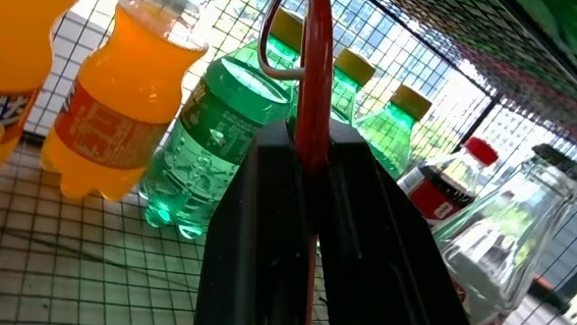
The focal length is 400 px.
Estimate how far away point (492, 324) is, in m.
0.174
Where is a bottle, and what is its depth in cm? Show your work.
Pixel: (119, 108)
Endpoints: (92, 54), (180, 98)
Span in pixels = sqrt((180 - 92)^2 + (98 - 54)^2) = 98 px
Actual span: about 5.6 cm
Depth = focal length * actual span / span in pixels = 400 * 5.6 / 98 = 22.9 cm
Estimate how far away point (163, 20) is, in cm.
22.0
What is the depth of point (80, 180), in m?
0.231
